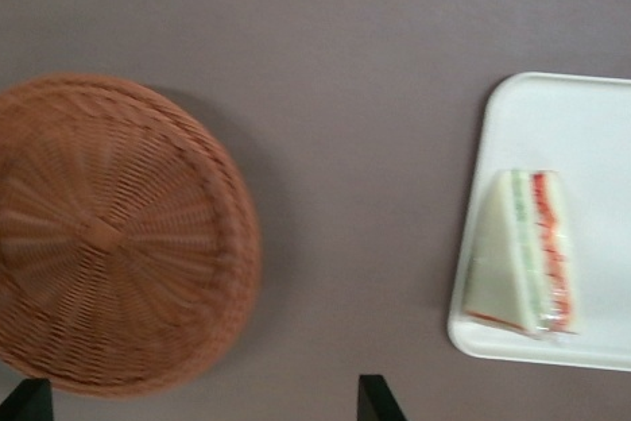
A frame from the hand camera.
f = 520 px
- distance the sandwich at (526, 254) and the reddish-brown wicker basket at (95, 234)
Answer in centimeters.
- approx 37.5 centimeters
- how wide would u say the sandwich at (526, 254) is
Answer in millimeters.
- Somewhere near 81 millimeters.
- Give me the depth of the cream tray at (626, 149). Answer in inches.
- Roughly 17.7 inches.
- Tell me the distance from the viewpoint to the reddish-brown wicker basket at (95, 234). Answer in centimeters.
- Around 48.7 centimeters.
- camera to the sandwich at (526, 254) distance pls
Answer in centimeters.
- It's 41.6 centimeters away.
